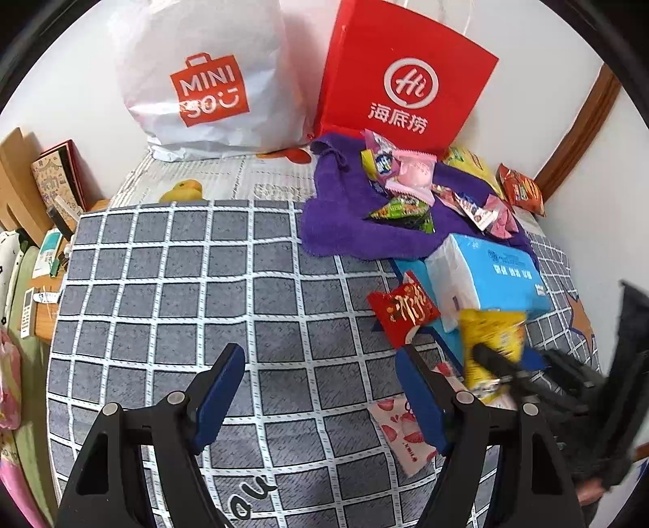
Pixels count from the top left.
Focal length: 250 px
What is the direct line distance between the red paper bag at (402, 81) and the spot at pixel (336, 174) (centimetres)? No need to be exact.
I'd say 19 cm.
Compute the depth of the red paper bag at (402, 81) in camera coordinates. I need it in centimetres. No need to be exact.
It's 25 cm away.
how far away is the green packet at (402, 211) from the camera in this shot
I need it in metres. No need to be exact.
Close to 0.23 m.
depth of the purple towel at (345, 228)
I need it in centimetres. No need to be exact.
Roughly 22 cm from the viewpoint.
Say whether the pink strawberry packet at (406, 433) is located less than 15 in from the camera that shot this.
Yes
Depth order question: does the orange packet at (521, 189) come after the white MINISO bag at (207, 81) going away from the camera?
Yes
